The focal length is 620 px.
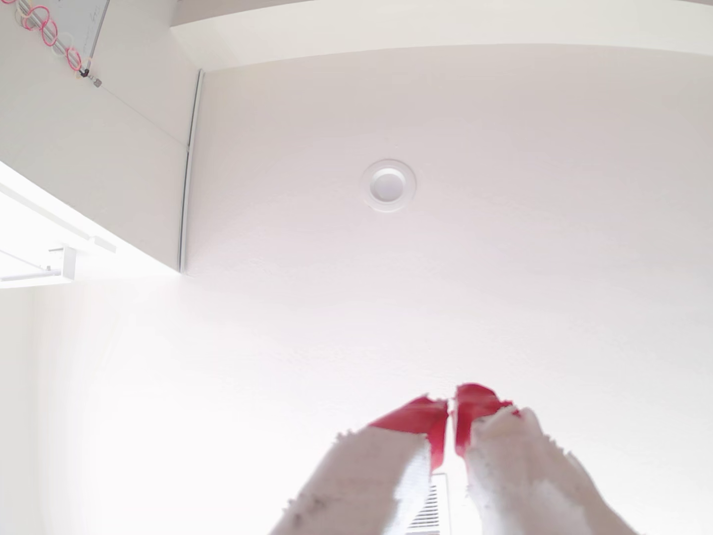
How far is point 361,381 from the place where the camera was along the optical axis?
0.589 meters

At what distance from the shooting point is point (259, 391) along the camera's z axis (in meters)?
0.607

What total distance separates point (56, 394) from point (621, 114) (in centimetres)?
74.7

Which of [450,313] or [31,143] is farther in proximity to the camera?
[450,313]

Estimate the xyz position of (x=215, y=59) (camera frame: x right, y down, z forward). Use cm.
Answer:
(-17.7, -25.5, 69.0)

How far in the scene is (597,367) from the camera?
0.546 m

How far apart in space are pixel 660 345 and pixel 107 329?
607mm

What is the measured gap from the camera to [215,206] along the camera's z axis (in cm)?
66.5

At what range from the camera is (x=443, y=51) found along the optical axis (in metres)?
0.656

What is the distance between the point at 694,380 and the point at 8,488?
813 mm

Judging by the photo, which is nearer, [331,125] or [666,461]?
[666,461]

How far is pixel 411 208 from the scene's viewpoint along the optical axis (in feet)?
2.023

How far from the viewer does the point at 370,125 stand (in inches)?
25.51

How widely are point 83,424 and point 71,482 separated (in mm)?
84

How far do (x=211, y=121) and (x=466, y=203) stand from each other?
31.8 centimetres

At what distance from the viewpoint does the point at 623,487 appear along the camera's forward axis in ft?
1.682

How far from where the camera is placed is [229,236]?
652mm

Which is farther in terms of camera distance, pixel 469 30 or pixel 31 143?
pixel 469 30

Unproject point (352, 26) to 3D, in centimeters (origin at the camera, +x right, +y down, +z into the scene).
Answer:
(-0.8, -26.9, 63.2)

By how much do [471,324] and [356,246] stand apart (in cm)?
13.9

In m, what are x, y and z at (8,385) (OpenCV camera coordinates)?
(-0.457, 0.148, 0.646)
